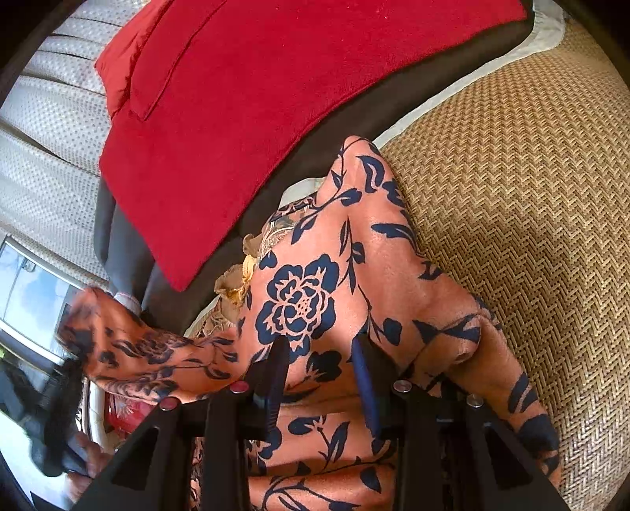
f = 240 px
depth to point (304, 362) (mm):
140
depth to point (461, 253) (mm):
115
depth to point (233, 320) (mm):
308
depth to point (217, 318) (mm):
342
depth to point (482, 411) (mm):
57
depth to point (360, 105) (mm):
229
